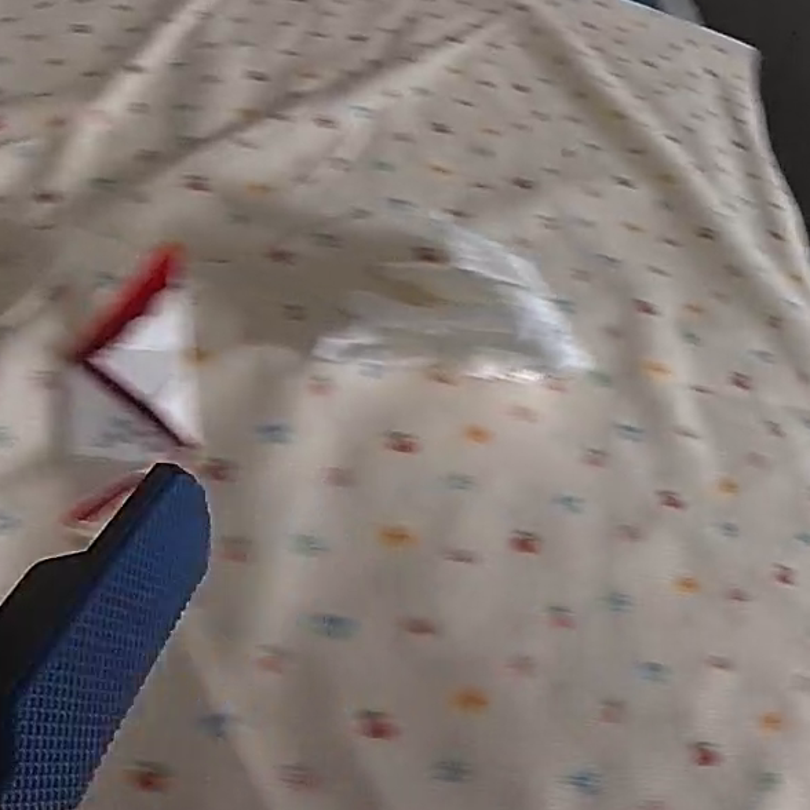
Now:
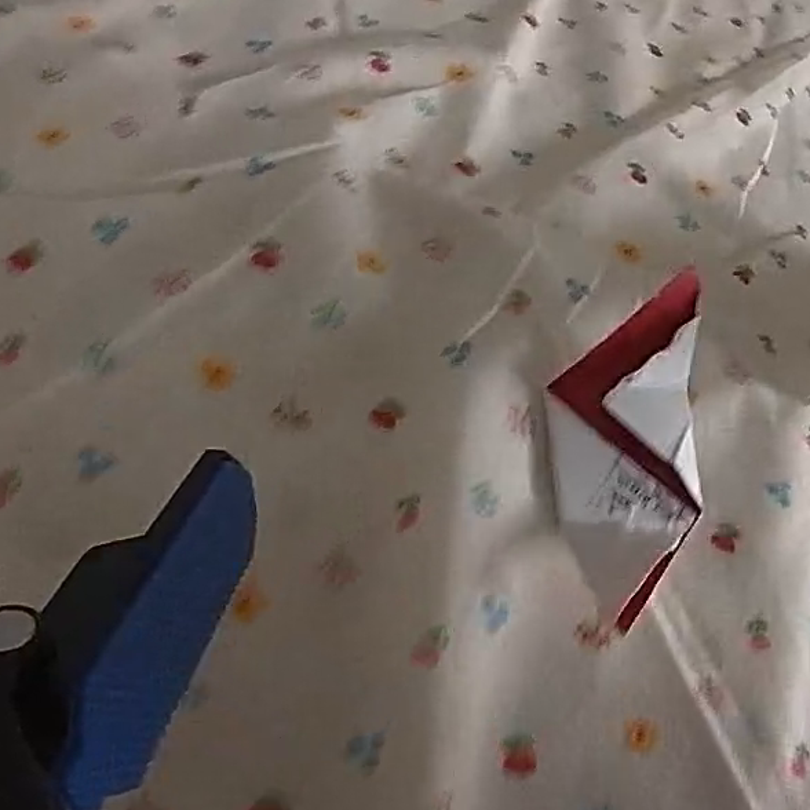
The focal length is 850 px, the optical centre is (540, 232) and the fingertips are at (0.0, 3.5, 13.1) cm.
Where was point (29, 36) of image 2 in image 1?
out of view
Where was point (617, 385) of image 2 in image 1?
[104, 347]
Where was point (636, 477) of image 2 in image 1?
[128, 420]
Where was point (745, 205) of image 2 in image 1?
[303, 198]
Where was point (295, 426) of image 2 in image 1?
out of view
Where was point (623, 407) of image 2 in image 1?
[119, 365]
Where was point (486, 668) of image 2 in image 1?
out of view
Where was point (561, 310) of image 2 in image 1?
[87, 296]
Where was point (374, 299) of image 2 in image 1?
out of view
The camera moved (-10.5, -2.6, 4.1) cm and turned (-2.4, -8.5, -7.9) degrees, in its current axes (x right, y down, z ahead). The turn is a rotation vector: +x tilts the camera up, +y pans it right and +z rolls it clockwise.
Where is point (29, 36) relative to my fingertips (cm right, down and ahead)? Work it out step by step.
Same point in image 1: out of view, so can't triangulate
Estimated depth: about 20.4 cm
Right of the camera: about -14.4 cm
Down from the camera: about -5.5 cm
Offset = (right, down, depth) - fingertips = (-14.4, -5.5, 20.4) - (0.0, 3.5, 13.1) = (-14.4, -9.0, 7.3) cm
Between the fingers? no
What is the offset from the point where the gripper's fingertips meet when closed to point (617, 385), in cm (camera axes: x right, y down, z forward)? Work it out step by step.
Same point in image 1: (104, 347)
Lens distortion: too large to triangulate
Estimated depth: about 18.8 cm
Right of the camera = (x - centre x) * depth / focal length = (617 - 540) * 18.8 / 850 = 1.7 cm
Down from the camera = (y - centre y) * depth / focal length = (385 - 232) * 18.8 / 850 = 3.4 cm
Offset = (right, down, depth) - fingertips = (1.7, 3.4, 18.8) - (0.0, 3.5, 13.1) = (1.7, -0.1, 5.7) cm
Between the fingers? no
